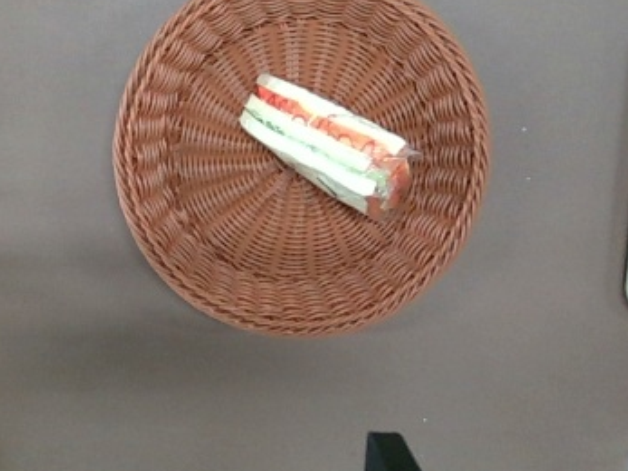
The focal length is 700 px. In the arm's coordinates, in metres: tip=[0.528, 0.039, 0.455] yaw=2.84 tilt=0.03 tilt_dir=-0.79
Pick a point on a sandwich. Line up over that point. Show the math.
Sandwich: at (330, 144)
Going straight down, the gripper lands at: (214, 200)
Gap right in the picture ≈ 0.090 m
Gap up in the picture ≈ 0.050 m
Picture right, in the arm's axes = (cos(yaw), sin(yaw)) = (cos(2.84), sin(2.84)) = (-0.955, 0.297)
Picture up, in the arm's axes = (-sin(yaw), cos(yaw)) = (-0.297, -0.955)
Move = gap right * picture right + gap up * picture up = 0.090 * (-0.955, 0.297) + 0.050 * (-0.297, -0.955) = (-0.101, -0.021) m
New position = tip + move = (0.528, 0.039) + (-0.101, -0.021) = (0.427, 0.018) m
Distance to move = sqrt((-0.101)^2 + (-0.021)^2) = 0.103 m
Already lined up (within 0.02 m)? 0.103 >= 0.02, so no
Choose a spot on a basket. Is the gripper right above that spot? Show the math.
Basket: at (192, 211)
Going straight down, the gripper lands at: (214, 200)
Gap right in the picture ≈ -0.018 m
Gap up in the picture ≈ -0.009 m
Picture right, in the arm's axes = (cos(yaw), sin(yaw)) = (cos(2.84), sin(2.84)) = (-0.955, 0.297)
Picture up, in the arm's axes = (-sin(yaw), cos(yaw)) = (-0.297, -0.955)
Move = gap right * picture right + gap up * picture up = -0.018 * (-0.955, 0.297) + (-0.009) * (-0.297, -0.955) = (0.020, 0.003) m
New position = tip + move = (0.528, 0.039) + (0.020, 0.003) = (0.548, 0.042) m
Distance to move = sqrt(0.020^2 + 0.003^2) = 0.02022 m
Lined up (within 0.02 m)? 0.02022 >= 0.02, so no
